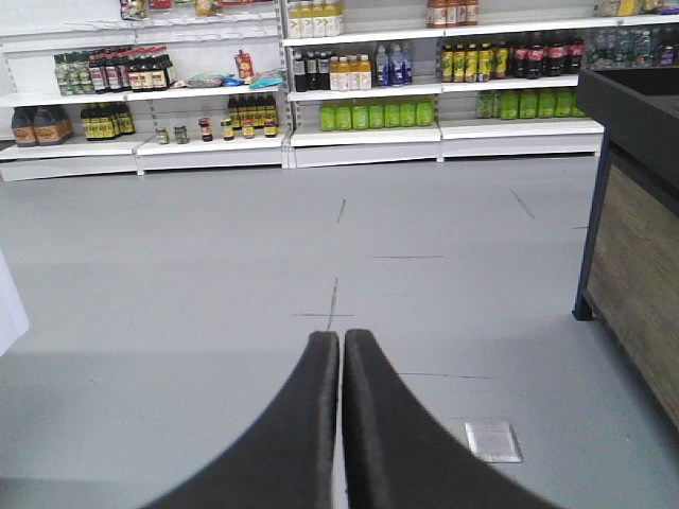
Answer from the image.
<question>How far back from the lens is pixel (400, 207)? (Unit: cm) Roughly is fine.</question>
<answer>258 cm.</answer>
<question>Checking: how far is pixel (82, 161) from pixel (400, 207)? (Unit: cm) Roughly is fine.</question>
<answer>206 cm.</answer>
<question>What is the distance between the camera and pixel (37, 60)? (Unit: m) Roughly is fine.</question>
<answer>3.43 m.</answer>
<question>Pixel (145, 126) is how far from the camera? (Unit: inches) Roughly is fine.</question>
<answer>142 in.</answer>
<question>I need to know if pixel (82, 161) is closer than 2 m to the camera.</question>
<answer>No.</answer>
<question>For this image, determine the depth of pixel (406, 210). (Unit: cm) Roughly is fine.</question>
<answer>253 cm.</answer>
